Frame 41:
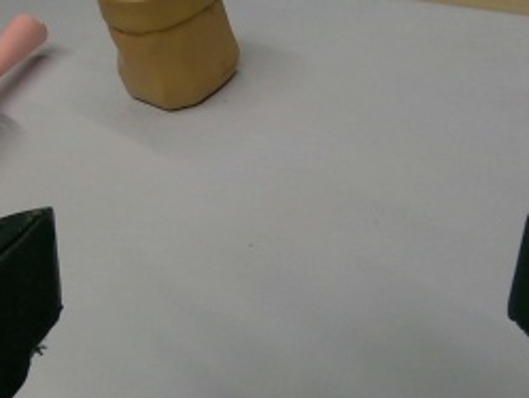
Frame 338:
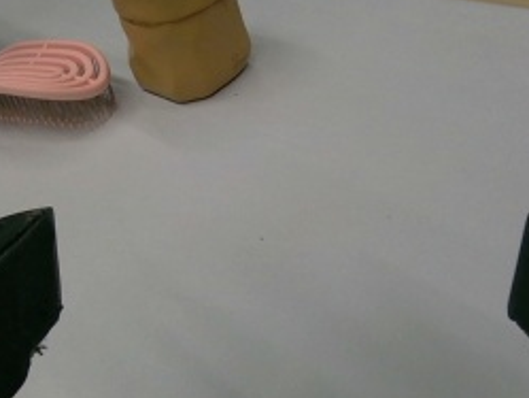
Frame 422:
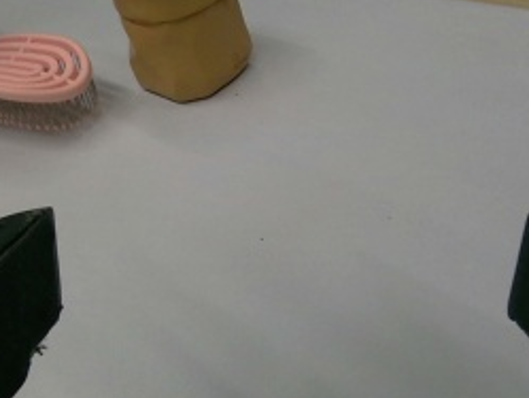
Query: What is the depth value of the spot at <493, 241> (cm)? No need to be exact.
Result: 21 centimeters.
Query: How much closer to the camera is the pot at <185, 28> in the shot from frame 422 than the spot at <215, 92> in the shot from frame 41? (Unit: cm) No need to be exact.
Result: 5 centimeters.
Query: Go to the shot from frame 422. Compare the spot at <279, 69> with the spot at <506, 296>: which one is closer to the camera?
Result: The spot at <506, 296>.
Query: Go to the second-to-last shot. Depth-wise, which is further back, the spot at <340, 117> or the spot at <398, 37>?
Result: The spot at <398, 37>.
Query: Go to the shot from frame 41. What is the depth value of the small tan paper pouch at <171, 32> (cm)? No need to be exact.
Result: 27 centimeters.
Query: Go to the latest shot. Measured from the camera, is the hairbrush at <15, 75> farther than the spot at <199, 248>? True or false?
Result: True.
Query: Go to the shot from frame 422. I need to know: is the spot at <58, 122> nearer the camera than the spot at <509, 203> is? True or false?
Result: False.
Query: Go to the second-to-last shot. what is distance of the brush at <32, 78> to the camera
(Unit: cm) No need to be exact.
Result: 29 centimeters.
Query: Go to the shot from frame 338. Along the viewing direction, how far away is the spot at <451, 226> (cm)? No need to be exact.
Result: 21 centimeters.
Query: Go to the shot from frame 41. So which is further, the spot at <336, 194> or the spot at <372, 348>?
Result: The spot at <336, 194>.
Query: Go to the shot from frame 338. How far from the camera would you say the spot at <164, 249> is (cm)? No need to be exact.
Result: 22 centimeters.
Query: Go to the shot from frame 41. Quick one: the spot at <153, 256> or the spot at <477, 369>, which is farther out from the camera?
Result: The spot at <153, 256>.
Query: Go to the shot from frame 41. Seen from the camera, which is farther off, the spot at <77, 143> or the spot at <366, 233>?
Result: The spot at <77, 143>.
